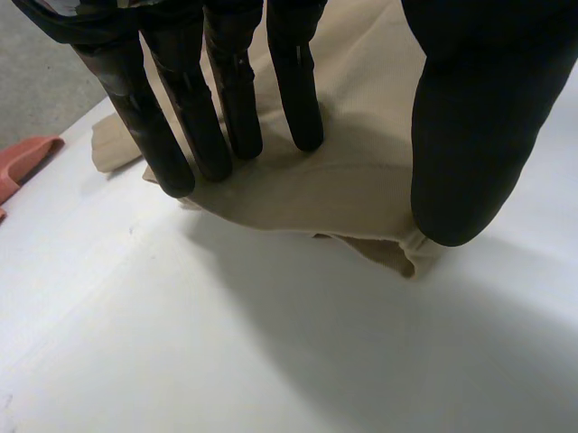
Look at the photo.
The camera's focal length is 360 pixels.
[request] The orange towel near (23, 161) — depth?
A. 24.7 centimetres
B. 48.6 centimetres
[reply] B.
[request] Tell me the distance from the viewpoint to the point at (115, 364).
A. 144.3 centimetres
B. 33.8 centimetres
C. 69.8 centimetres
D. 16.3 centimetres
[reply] D.
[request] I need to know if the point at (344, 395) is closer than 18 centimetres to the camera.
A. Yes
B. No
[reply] A.
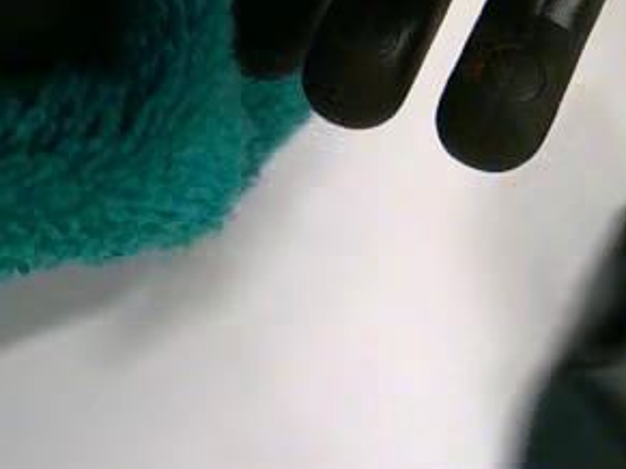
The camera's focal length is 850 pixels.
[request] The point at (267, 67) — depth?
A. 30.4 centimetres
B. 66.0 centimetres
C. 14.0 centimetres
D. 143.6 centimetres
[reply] C.
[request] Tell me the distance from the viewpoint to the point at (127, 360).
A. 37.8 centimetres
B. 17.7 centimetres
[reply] B.
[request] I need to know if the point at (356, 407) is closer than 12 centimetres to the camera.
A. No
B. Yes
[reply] A.
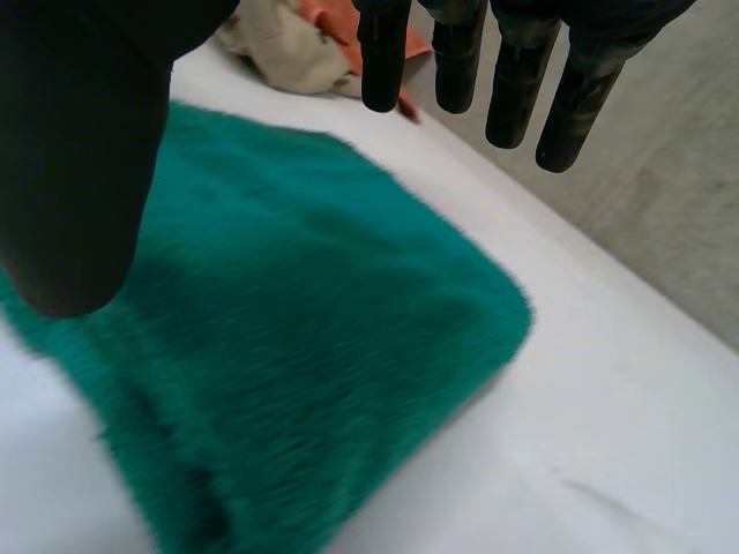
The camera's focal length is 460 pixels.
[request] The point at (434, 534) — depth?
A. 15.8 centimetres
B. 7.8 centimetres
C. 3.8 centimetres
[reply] A.
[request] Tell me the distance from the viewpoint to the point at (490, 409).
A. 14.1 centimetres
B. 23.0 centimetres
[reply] B.
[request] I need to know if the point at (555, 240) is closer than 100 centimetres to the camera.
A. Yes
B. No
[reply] A.
